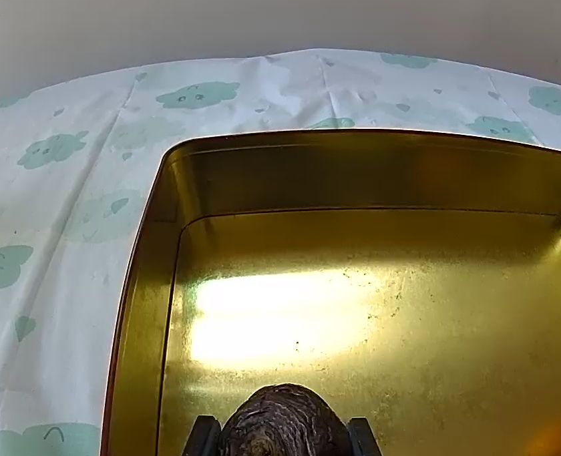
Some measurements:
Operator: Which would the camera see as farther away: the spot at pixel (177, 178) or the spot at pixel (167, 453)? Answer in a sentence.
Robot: Seen from the camera, of the spot at pixel (177, 178) and the spot at pixel (167, 453) the further one is the spot at pixel (177, 178).
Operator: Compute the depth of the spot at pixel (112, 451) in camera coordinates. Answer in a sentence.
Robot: The camera is separated from the spot at pixel (112, 451) by 8.8 cm.
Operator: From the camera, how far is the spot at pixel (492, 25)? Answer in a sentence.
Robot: The scene depth at the spot at pixel (492, 25) is 45.5 cm.
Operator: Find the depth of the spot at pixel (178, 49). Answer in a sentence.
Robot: The estimated depth of the spot at pixel (178, 49) from the camera is 49.5 cm.
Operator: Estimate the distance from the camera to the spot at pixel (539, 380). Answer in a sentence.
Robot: From the lens, the spot at pixel (539, 380) is about 14.4 cm away.
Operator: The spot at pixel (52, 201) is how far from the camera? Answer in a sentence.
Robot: Seen from the camera, the spot at pixel (52, 201) lies at a depth of 23.9 cm.
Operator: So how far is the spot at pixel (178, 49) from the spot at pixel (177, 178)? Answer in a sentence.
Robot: Measured in 3D, the distance from the spot at pixel (178, 49) to the spot at pixel (177, 178) is 38.8 cm.
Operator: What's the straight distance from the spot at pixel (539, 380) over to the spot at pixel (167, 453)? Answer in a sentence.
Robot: The Euclidean distance from the spot at pixel (539, 380) to the spot at pixel (167, 453) measures 15.7 cm.
